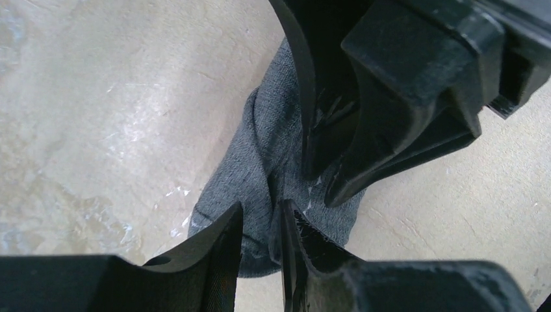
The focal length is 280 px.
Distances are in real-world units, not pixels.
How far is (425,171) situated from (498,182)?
0.057m

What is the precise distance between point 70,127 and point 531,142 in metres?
0.306

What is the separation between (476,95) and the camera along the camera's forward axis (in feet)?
0.210

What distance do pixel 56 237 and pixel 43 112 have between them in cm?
8.1

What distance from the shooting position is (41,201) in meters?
0.176

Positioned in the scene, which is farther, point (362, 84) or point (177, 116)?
point (177, 116)

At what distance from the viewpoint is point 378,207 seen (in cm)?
19.5

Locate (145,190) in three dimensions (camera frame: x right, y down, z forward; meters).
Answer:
(-0.087, 0.021, 0.180)

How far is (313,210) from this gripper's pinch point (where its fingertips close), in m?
0.037

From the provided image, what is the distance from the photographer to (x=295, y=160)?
0.553ft

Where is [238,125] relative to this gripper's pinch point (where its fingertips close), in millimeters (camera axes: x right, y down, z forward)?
(-16, -44, 16)

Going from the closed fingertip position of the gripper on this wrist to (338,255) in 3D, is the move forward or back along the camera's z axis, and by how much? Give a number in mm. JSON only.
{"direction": "back", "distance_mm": 68}

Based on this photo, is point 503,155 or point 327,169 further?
point 503,155

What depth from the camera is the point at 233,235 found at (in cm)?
10.9

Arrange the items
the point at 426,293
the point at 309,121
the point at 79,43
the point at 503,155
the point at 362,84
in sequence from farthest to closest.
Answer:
the point at 503,155
the point at 79,43
the point at 309,121
the point at 362,84
the point at 426,293

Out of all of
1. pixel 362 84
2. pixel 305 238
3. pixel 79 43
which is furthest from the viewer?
pixel 79 43

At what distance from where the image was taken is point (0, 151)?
168mm

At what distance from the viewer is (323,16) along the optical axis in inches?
3.27

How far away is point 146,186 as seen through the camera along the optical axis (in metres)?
0.179

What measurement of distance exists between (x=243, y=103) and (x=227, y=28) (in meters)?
0.044

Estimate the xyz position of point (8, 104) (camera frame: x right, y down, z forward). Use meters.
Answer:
(-0.160, -0.032, 0.163)

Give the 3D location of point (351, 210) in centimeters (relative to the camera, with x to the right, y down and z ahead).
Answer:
(4.5, 3.3, 17.7)

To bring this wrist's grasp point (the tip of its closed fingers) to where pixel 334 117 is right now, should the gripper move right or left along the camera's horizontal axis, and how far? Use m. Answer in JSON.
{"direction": "right", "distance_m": 0.033}

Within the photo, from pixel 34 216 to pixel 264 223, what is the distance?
149 mm

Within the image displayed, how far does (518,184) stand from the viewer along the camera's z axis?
0.656 ft

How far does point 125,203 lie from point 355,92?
15.7 centimetres

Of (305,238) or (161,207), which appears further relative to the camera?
(161,207)
